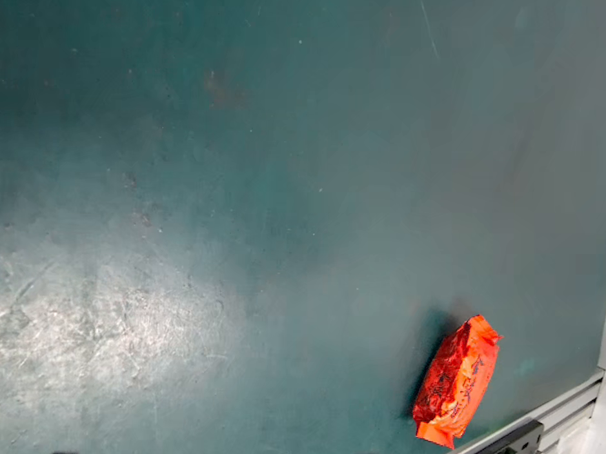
In three-dimensional space, how far apart are point (x=285, y=350) and the red bag at (x=458, y=380)? Give it in millimetres. Return JSON. -> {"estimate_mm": 158}
depth of the red bag at (x=458, y=380)
Give it in millimetres. Return JSON. -> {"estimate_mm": 340}
distance camera point (x=553, y=255)
Give it in millimetres. Return JSON. -> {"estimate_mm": 472}
From point (x=553, y=255), how far is point (x=135, y=382)? Give it in millimetres. Return JSON. -> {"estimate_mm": 424}
Estimate depth: point (x=470, y=428). Give it in millimetres. Return JSON. -> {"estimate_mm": 438}
Give the depth of point (x=196, y=185) relative to the camera. Give it in millimetres. Return JSON. -> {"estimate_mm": 184}
How far into the scene is point (x=135, y=382), counting from the camera? Give it in millimetres. Return JSON. -> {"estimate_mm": 182}
